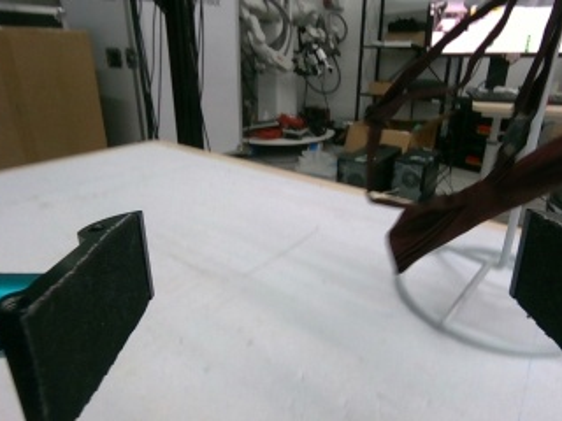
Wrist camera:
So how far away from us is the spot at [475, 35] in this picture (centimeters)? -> 149.7 cm.
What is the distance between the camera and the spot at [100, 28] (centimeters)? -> 209.0 cm.
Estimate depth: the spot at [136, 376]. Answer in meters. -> 0.221 m.
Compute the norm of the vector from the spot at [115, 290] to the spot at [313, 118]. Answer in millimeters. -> 3346 mm.
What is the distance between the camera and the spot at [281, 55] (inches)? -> 110.4 in.
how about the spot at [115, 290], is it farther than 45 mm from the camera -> Yes.
